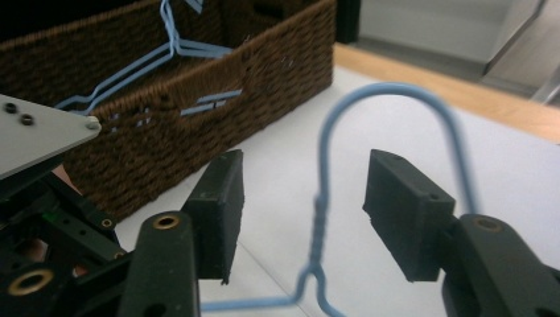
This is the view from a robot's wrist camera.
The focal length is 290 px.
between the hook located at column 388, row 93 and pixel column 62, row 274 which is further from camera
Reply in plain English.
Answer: Of the two, the hook located at column 388, row 93 and pixel column 62, row 274, the farther is the hook located at column 388, row 93.
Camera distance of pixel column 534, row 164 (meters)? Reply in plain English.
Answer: Pixel column 534, row 164 lies at roughly 0.278 metres from the camera.
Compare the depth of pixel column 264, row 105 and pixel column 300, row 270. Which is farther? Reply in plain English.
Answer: Comparing pixel column 300, row 270 and pixel column 264, row 105, the more distant object is pixel column 264, row 105.
